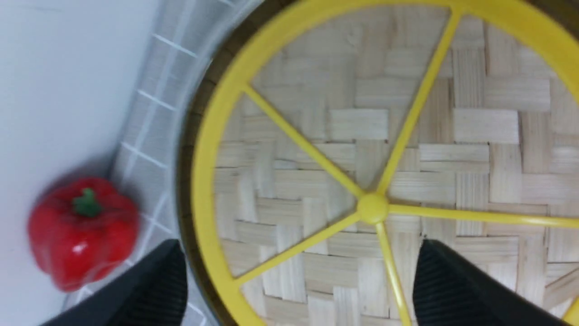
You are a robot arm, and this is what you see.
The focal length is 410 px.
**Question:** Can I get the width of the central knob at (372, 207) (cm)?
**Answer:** 1.5 centimeters

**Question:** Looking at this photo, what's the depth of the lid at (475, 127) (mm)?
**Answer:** 187 millimeters

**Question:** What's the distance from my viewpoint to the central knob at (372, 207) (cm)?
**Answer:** 19.6 centimeters

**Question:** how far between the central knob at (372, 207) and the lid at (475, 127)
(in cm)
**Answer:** 5.9 centimeters

